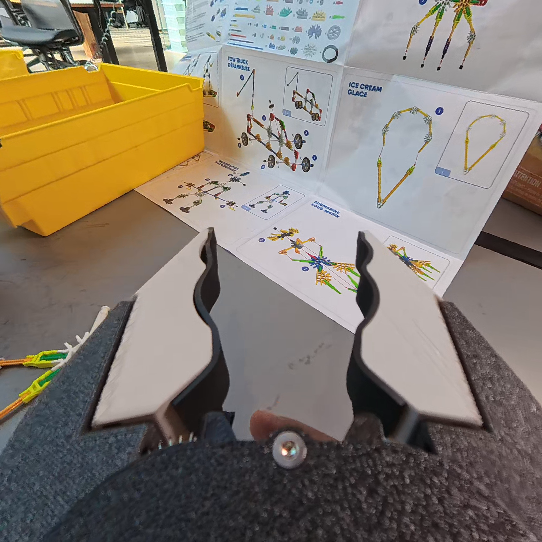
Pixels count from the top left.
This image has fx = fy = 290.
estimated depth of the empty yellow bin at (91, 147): 32.0 cm
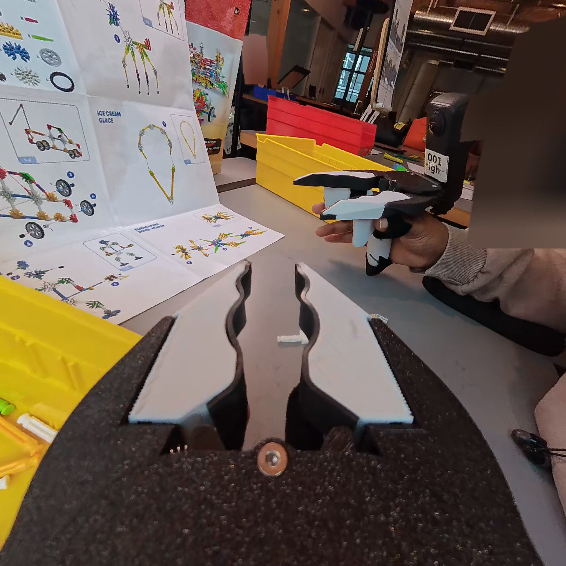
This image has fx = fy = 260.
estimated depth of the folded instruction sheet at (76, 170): 29.4 cm
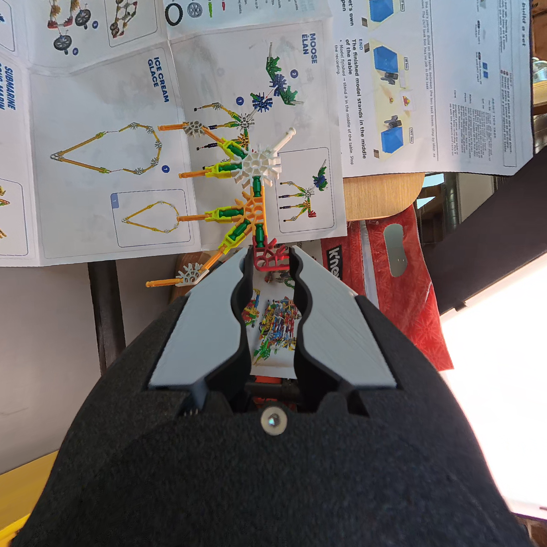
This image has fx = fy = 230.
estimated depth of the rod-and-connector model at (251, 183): 16.1 cm
